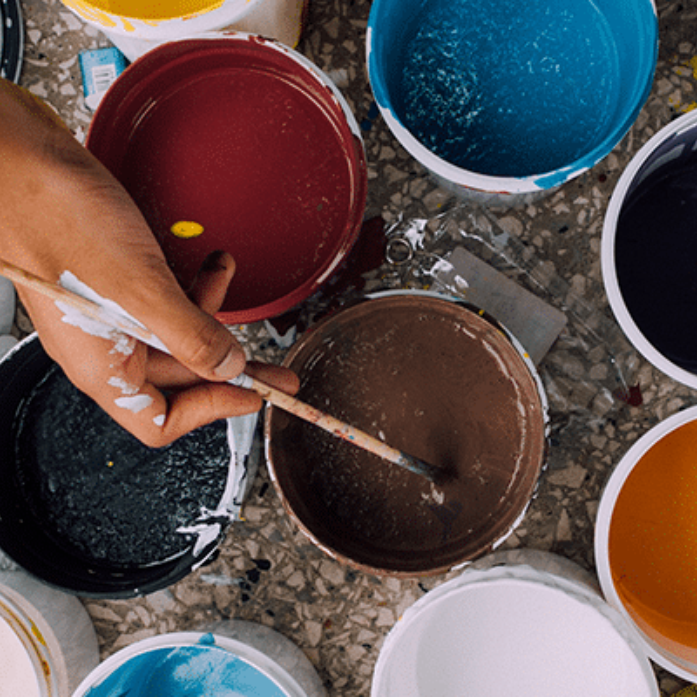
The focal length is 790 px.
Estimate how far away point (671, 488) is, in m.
0.408
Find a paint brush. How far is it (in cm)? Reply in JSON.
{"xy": [150, 338], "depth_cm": 32.4}
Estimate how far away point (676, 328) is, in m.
0.406
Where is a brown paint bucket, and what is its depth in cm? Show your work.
Position in the image: (419, 415)
Edge pixels: (363, 568), (457, 304)
Size in the image = √((457 − 363)² + (568 − 304)²) = 280 px
Real size ≈ 14.1 cm
Distance = focal length × real size / size in the image = 790 × 14.1 / 280 = 39.8 cm
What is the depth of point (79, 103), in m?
0.447
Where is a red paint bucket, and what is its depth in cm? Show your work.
Position in the image: (239, 162)
Edge pixels: (145, 54), (330, 274)
Size in the image = √((330 − 145)² + (274 − 54)²) = 287 px
Real size ≈ 14.5 cm
Distance = focal length × real size / size in the image = 790 × 14.5 / 287 = 39.9 cm
